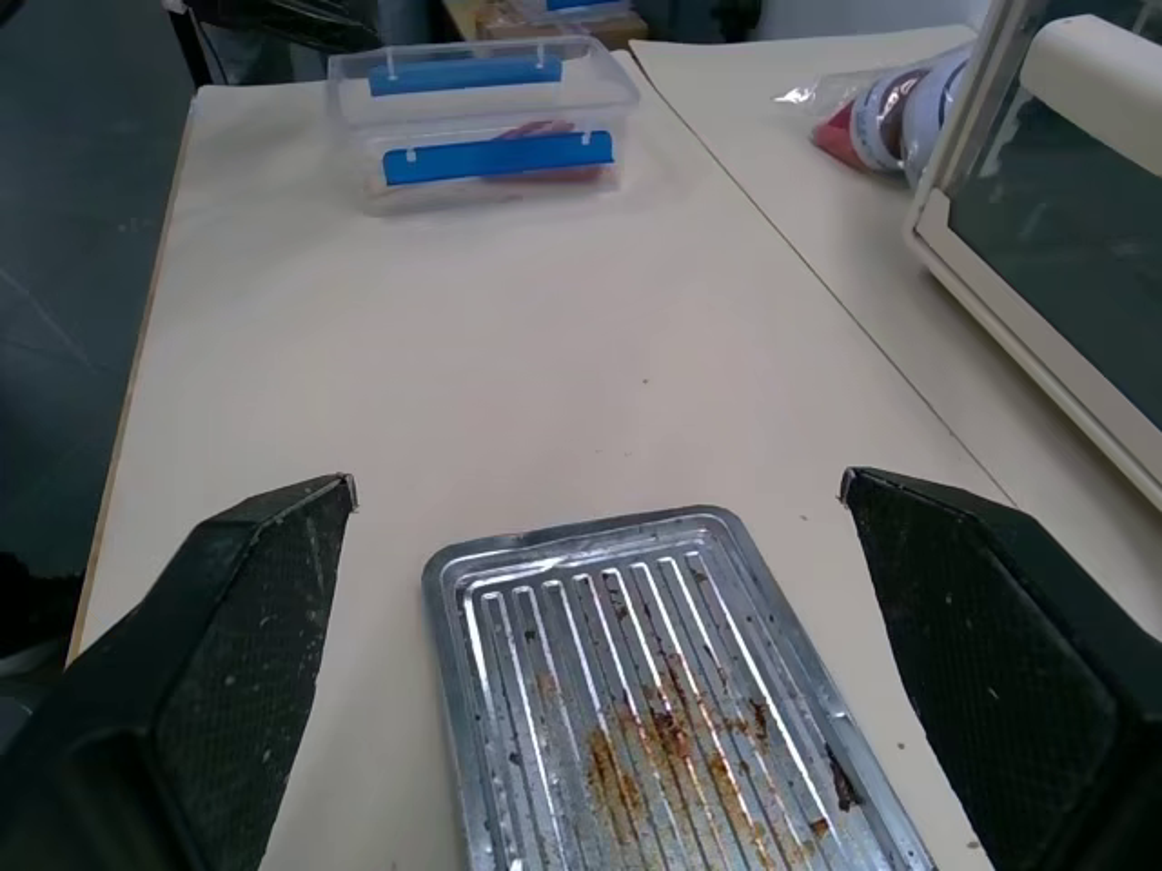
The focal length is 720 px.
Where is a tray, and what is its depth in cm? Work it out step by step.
Location: (547, 655)
Endpoints: (455, 747), (833, 684)
Size in pixels = sqrt((833 - 455)^2 + (747 - 684)^2) = 383 px
True size ≈ 13.6 cm
Depth = focal length * true size / size in pixels = 720 * 13.6 / 383 = 25.6 cm
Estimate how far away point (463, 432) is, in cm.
35.1
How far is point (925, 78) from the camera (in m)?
0.507
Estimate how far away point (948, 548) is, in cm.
7.7
